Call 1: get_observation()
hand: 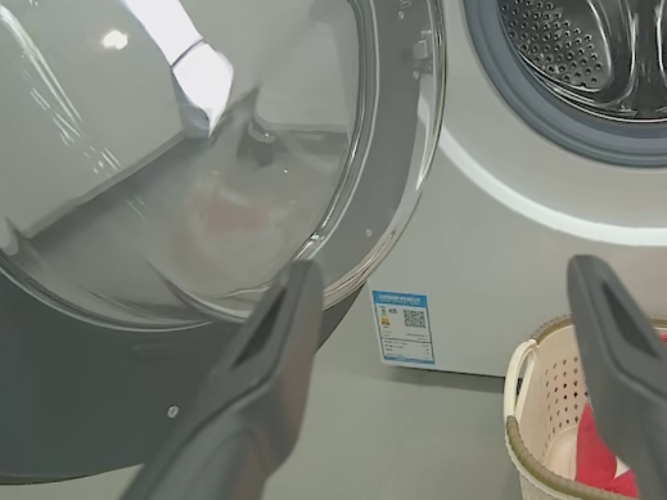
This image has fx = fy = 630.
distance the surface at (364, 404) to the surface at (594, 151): 37 cm
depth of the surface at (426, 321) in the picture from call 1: 71 cm
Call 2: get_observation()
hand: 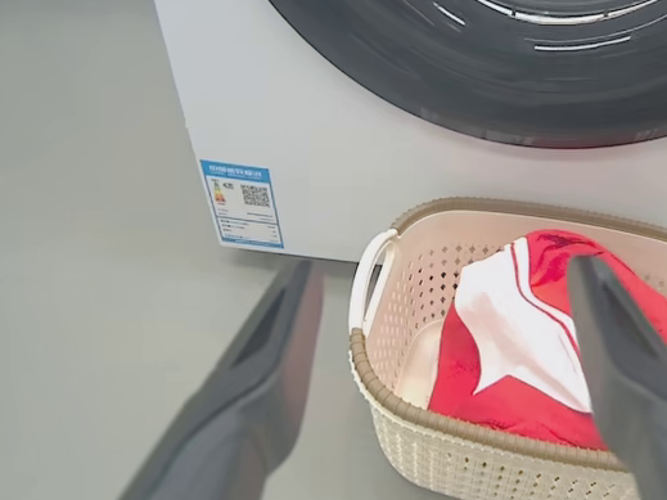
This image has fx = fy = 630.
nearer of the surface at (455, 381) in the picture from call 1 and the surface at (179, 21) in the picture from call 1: The surface at (179, 21) in the picture from call 1
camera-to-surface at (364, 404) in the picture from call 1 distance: 71 cm
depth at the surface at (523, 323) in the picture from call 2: 42 cm
